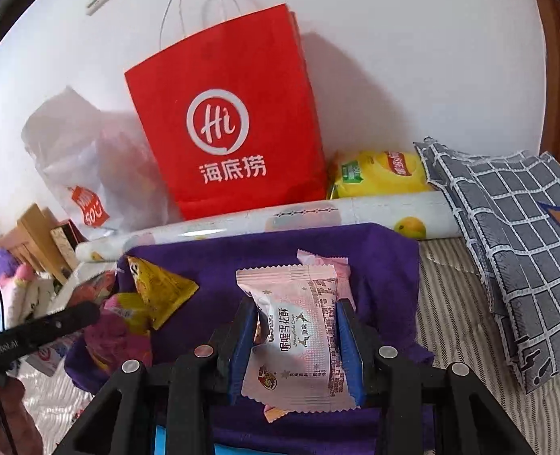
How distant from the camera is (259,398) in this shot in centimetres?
9.5

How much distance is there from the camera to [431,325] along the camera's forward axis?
0.566 feet

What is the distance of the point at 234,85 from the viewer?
0.779 ft

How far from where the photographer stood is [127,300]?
0.191 metres

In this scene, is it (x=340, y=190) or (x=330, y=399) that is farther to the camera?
(x=340, y=190)

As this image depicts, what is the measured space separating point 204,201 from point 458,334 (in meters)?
0.350

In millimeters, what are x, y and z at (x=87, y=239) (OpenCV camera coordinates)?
(-396, 17, 396)

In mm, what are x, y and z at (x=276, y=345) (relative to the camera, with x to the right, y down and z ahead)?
(-2, 50, 98)

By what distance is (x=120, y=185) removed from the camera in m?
0.328

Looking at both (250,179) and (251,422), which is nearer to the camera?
(251,422)

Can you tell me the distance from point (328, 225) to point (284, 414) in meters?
0.185

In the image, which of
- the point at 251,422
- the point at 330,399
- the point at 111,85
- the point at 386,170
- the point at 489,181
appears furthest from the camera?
the point at 111,85

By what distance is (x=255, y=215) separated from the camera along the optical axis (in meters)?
0.289

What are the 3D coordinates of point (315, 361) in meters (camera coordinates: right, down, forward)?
(0.015, 0.057, 0.094)

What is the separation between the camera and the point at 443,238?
0.247m

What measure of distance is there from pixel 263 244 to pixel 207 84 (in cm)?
19.6

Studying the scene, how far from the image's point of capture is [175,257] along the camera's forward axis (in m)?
0.298

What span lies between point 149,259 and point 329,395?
0.296 m

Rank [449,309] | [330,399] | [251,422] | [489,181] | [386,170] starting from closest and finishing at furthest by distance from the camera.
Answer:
[330,399] < [251,422] < [449,309] < [489,181] < [386,170]

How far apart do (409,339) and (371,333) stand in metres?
0.074

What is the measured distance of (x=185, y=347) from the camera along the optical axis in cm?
20.7

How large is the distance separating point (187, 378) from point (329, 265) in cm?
9.1
